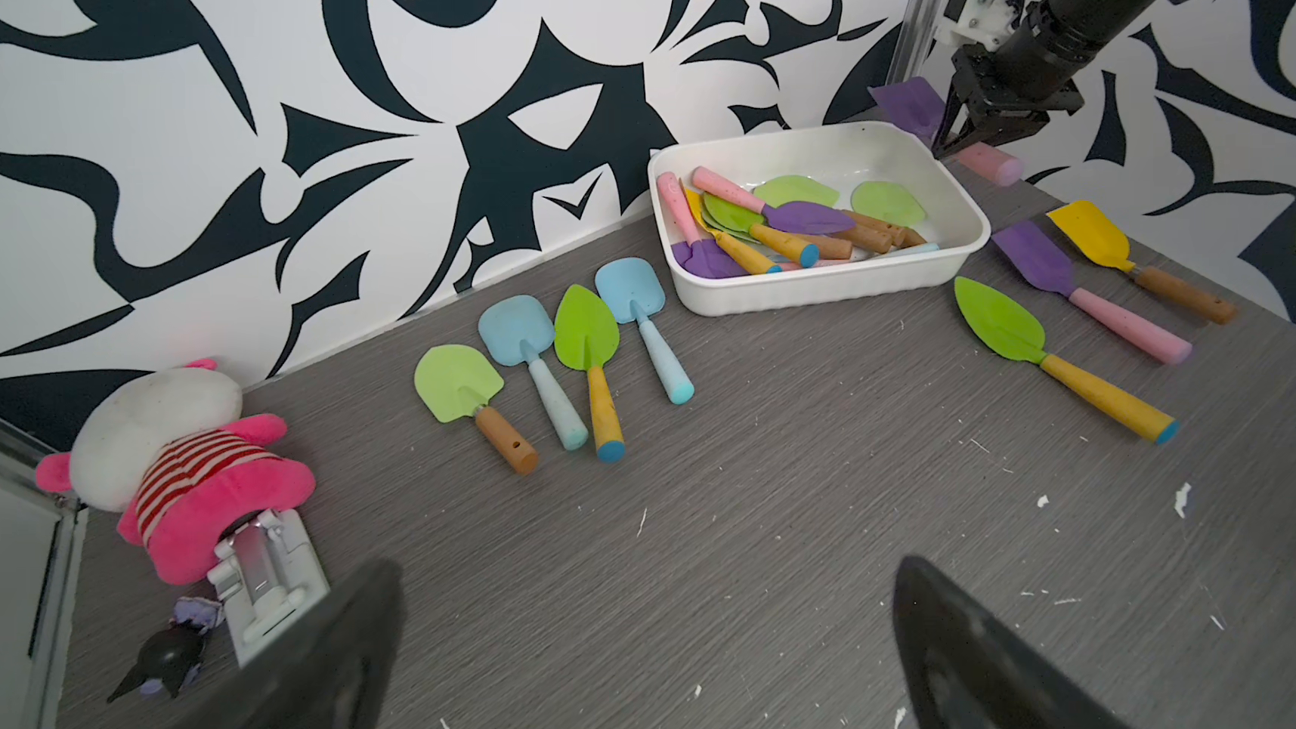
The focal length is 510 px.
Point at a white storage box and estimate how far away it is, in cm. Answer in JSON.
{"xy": [860, 152], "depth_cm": 69.2}
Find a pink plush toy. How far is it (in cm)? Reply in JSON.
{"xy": [170, 463], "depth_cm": 40.0}
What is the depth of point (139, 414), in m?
0.42
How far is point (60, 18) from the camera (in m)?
0.34
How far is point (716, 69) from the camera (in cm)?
66.7
